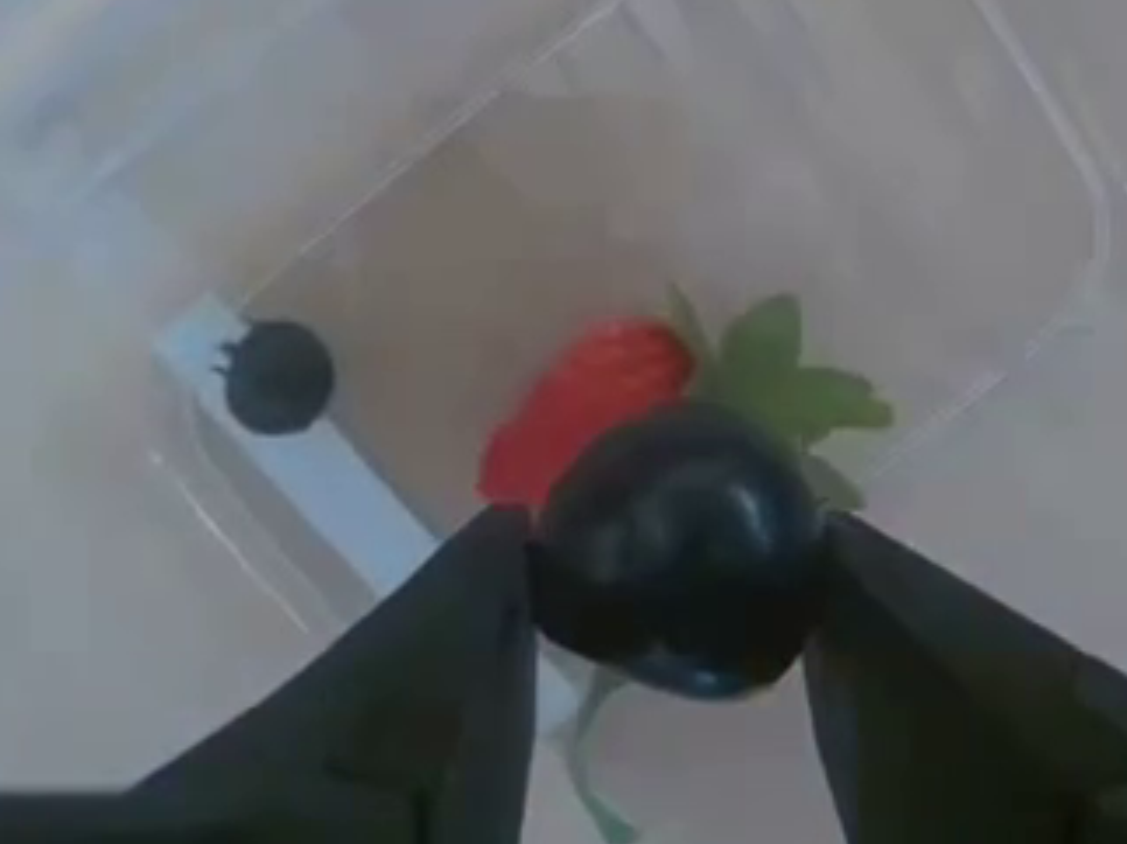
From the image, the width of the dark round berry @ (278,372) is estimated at 15 mm.
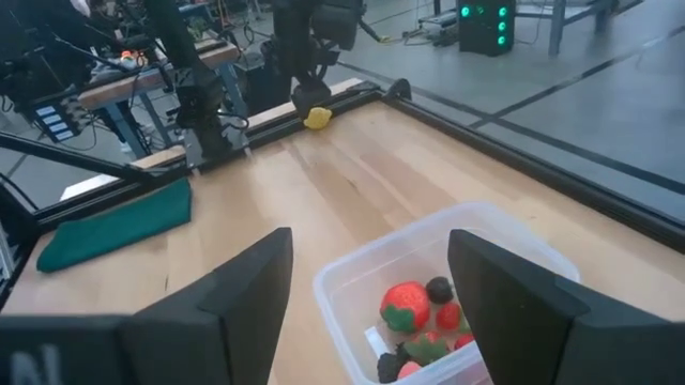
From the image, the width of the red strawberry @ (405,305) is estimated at 44 mm.
